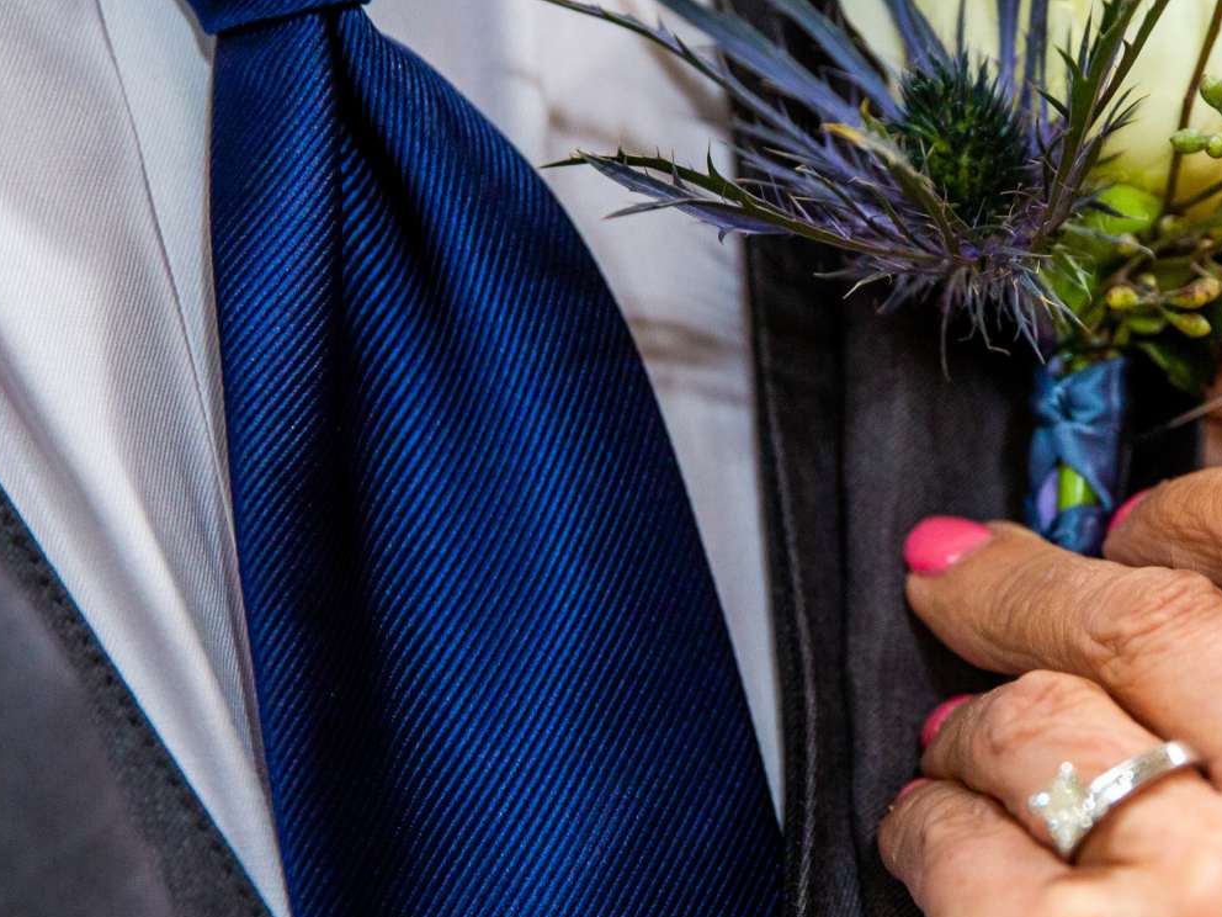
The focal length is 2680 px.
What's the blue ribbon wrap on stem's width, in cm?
approx. 1.3 cm
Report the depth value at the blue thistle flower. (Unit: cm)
approx. 34.3 cm
